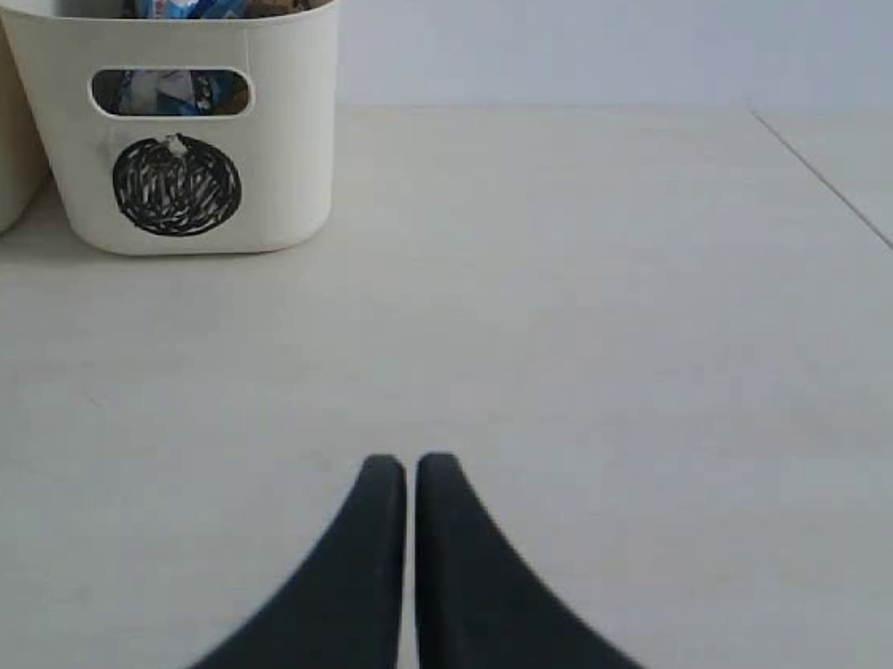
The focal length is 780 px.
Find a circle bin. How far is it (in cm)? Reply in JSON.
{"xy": [256, 164], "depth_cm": 43.1}
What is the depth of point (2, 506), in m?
0.32
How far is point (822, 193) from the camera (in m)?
0.56
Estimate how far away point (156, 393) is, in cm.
37.3
